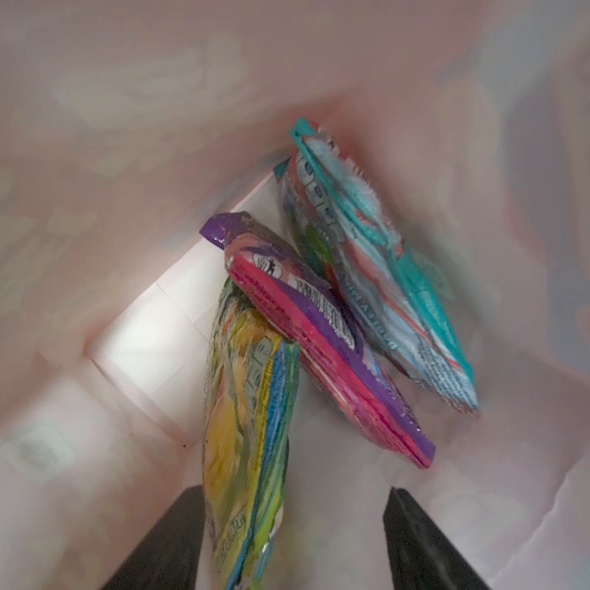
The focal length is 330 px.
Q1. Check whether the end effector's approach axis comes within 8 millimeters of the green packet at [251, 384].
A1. nope

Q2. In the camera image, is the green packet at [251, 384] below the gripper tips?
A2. Nope.

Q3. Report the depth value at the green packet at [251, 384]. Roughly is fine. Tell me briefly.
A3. 140 millimeters from the camera.

